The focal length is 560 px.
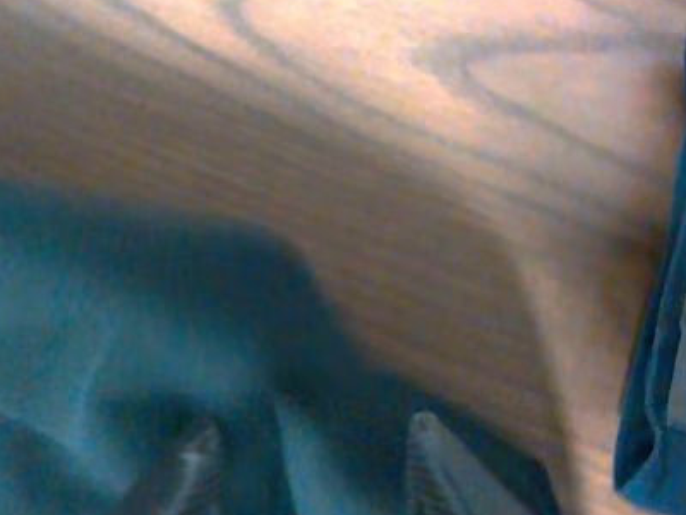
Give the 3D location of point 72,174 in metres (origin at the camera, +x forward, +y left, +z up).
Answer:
(0.245, 0.123, 0.038)

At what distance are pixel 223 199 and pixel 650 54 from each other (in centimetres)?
18.5

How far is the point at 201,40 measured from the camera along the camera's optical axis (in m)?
0.253

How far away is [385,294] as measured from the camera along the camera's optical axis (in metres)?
0.222

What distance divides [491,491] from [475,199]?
168 millimetres

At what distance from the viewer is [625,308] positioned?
0.213 meters

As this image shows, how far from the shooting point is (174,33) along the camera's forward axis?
0.836 ft

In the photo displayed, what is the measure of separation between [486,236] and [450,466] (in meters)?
0.156

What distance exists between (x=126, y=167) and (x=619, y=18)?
0.220m

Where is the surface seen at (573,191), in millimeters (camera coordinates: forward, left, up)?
(223, -90, 26)

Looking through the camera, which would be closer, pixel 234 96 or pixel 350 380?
pixel 350 380

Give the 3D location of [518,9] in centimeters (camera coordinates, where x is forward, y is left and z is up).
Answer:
(24.1, -7.5, 10.6)

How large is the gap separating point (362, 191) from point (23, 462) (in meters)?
0.176

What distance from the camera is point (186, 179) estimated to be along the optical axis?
24.0cm

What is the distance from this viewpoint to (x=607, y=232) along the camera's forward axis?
0.219 metres

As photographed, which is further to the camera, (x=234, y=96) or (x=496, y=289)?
(x=234, y=96)

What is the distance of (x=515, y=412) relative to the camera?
0.685 feet

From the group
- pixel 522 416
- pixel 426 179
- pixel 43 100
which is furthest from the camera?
pixel 43 100

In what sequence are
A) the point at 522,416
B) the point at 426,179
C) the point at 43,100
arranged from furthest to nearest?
1. the point at 43,100
2. the point at 426,179
3. the point at 522,416

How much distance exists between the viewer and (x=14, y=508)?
212 millimetres

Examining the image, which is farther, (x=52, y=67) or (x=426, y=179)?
(x=52, y=67)

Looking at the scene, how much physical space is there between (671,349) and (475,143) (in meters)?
0.105

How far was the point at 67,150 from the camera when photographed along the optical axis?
248 mm
